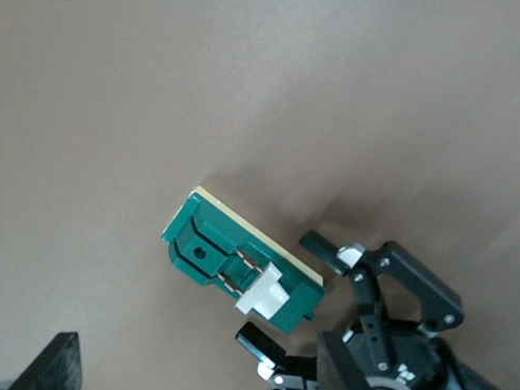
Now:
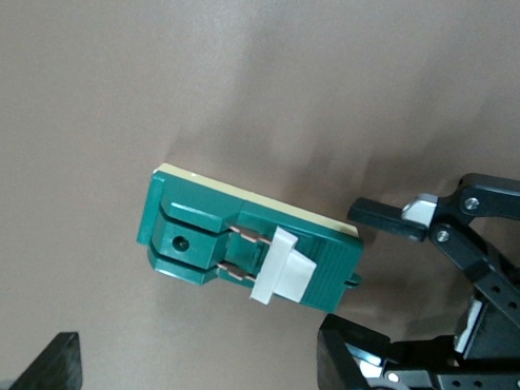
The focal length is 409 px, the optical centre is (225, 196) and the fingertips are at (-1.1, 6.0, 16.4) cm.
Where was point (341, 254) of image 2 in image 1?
[307, 295]
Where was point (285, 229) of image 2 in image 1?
[276, 265]
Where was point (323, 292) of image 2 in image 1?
[287, 318]
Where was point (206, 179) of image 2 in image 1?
[228, 209]
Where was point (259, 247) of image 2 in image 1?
[252, 272]
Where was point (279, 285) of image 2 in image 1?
[258, 304]
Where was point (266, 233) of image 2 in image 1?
[260, 263]
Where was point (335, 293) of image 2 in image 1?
[295, 321]
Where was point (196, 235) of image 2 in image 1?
[213, 251]
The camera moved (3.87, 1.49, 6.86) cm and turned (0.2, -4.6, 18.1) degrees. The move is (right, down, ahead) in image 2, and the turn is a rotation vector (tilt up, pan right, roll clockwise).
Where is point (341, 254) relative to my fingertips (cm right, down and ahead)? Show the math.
Match in image 1: (307, 295)
Lens distortion: small
Corrected for the turn = (307, 295) rotated by (-0.2, 4.6, -18.1) degrees = (369, 262)
Disparity in x = 369 - 341 = 28 px
Pixels from centre = 369 - 225 = 144 px
Depth = (focal length * move right - pixels from centre * move ahead) / disparity = (409 * 3.87 - 144 * 6.86) / 28 = (1582.83 - 987.84) / 28 = 594.99 / 28 = 21.2 cm
Right of the camera = (x - centre x) * depth / focal length = (341 - 225) * 21.2 / 409 = 6.0 cm
Down from the camera = (y - centre y) * depth / focal length = (254 - 196) * 21.2 / 409 = 3.0 cm
Offset = (right, down, depth) - fingertips = (6.0, 3.0, 21.2) - (-1.1, 6.0, 16.4) = (7.1, -3.0, 4.8) cm
Between the fingers? no
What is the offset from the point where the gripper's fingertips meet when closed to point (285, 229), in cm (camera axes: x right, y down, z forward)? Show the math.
Match in image 1: (276, 265)
Lens distortion: small
Corrected for the turn = (276, 265) rotated by (-0.2, 4.6, -18.1) degrees = (329, 243)
Disparity in x = 329 - 285 = 44 px
Pixels from centre = 329 - 225 = 104 px
Depth = (focal length * move right - pixels from centre * move ahead) / disparity = (409 * 3.87 - 104 * 6.86) / 44 = (1582.83 - 713.44) / 44 = 869.39 / 44 = 19.8 cm
Right of the camera = (x - centre x) * depth / focal length = (285 - 225) * 19.8 / 409 = 2.9 cm
Down from the camera = (y - centre y) * depth / focal length = (229 - 196) * 19.8 / 409 = 1.6 cm
Offset = (right, down, depth) - fingertips = (2.9, 1.6, 19.8) - (-1.1, 6.0, 16.4) = (4.0, -4.4, 3.4) cm
Between the fingers? no
